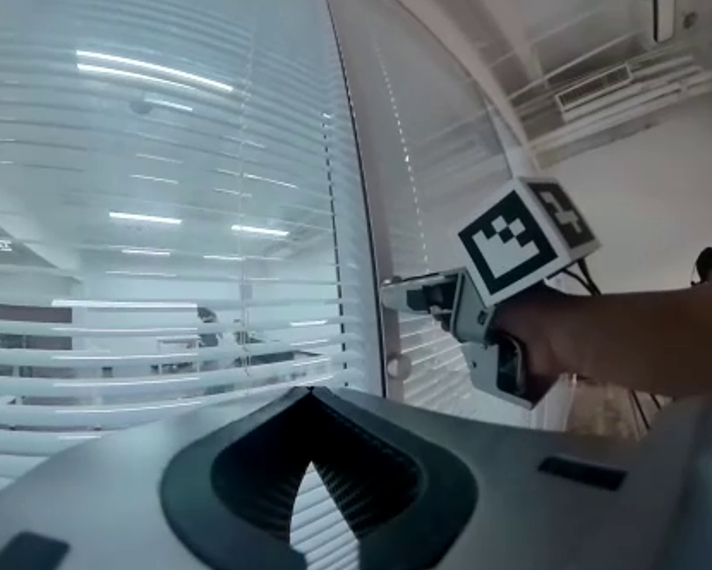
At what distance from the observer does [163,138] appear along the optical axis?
0.549 ft

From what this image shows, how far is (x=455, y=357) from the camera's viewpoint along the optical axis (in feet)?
1.442

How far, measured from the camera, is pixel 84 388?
11.2cm

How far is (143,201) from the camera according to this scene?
15.5 centimetres

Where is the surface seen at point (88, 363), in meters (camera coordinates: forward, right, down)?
(0.118, -0.180, 0.059)

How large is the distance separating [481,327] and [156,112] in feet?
1.111

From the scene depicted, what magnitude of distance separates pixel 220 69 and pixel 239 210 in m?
0.182

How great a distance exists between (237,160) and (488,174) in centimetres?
89.2

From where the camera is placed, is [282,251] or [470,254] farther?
[282,251]

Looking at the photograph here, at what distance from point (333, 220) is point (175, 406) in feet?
0.796

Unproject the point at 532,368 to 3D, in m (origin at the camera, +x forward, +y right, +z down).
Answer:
(0.191, 0.143, 0.067)

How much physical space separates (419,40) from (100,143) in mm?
1136

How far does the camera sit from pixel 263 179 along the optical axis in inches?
9.26

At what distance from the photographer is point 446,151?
599mm

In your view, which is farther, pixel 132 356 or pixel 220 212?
pixel 220 212

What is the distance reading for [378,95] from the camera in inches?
17.01

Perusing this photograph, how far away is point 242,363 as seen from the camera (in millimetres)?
200

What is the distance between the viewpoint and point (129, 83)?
141 mm

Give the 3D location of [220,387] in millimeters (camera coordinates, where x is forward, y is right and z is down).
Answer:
(185, -107, 86)

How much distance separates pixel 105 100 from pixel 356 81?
0.385m

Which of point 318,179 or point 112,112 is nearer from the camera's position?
point 112,112
